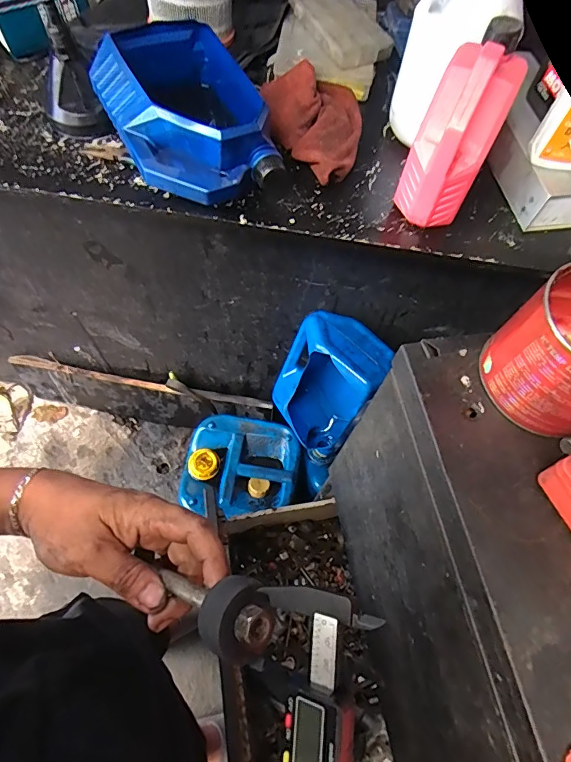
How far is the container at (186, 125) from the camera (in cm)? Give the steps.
Opposite edges: (140, 26), (235, 197)
True span ≈ 29.2 cm
Apparent span = √((235 − 140)² + (197 − 26)²) = 196 px
Focal length ≈ 440 px
Distance from the camera = focal length × true span / apparent span = 440 × 29.2 / 196 = 65.6 cm
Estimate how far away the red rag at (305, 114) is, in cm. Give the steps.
Opposite edges: (263, 84), (350, 171)
True span ≈ 20.3 cm
Apparent span = √((350 − 263)² + (171 − 84)²) = 123 px
Distance from the camera = focal length × true span / apparent span = 440 × 20.3 / 123 = 72.6 cm
